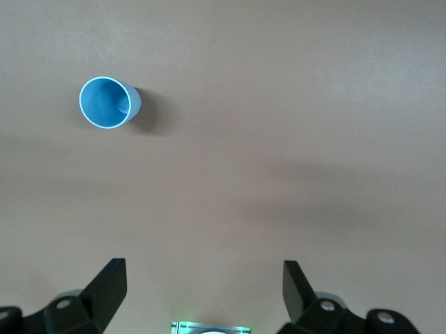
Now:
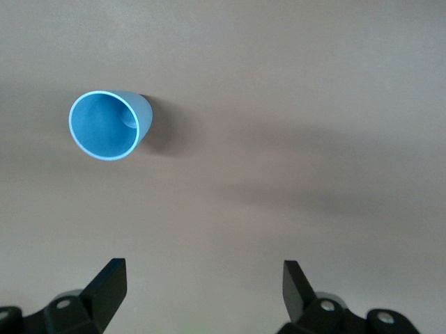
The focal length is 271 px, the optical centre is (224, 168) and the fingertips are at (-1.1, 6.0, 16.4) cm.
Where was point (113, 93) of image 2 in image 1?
[114, 79]
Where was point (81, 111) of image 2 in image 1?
[89, 93]
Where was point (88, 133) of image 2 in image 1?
[92, 111]
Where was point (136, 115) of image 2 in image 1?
[130, 98]
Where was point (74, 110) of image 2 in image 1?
[84, 91]
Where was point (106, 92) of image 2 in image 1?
[109, 78]
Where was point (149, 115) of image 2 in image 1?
[138, 103]
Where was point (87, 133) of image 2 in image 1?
[91, 110]
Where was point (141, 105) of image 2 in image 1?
[132, 91]
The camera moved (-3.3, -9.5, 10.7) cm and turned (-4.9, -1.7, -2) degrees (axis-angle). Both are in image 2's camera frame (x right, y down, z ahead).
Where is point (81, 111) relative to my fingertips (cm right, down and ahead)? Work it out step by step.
In image 1: (89, 93)
Lens distortion: small
Without the rotation = (89, 93) rotated by (4.9, 1.7, 2) degrees = (98, 64)
Parallax in y = 64 - 111 = -47 px
Pixels from centre = 64 - 168 = -104 px
Depth = (focal length × move down - pixels from centre × move ahead) / parallax = (271 × (-9.5) - (-104) × 10.7) / (-47) = (-2574.5 - (-1112.8)) / (-47) = -1461.7 / (-47) = 31.1 cm
Right of the camera ≈ -16.6 cm
Down from the camera ≈ -6.6 cm
Offset = (right, down, depth) - fingertips = (-16.6, -6.6, 31.1) - (-1.1, 6.0, 16.4) = (-15.5, -12.6, 14.7) cm
Between the fingers? no
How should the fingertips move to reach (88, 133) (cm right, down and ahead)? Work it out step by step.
In image 1: (92, 111)
Lens distortion: small
Without the rotation = (92, 111) rotated by (4.9, 1.7, 2) degrees = (101, 83)
Parallax in y = 83 - 133 = -50 px
Pixels from centre = 83 - 168 = -85 px
Depth = (focal length × move down - pixels from centre × move ahead) / parallax = (271 × (-9.5) - (-85) × 10.7) / (-50) = (-2574.5 - (-909.5)) / (-50) = -1665 / (-50) = 33.3 cm
Right of the camera ≈ -16.9 cm
Down from the camera ≈ -4.2 cm
Offset = (right, down, depth) - fingertips = (-16.9, -4.2, 33.3) - (-1.1, 6.0, 16.4) = (-15.8, -10.2, 16.9) cm
Between the fingers? no
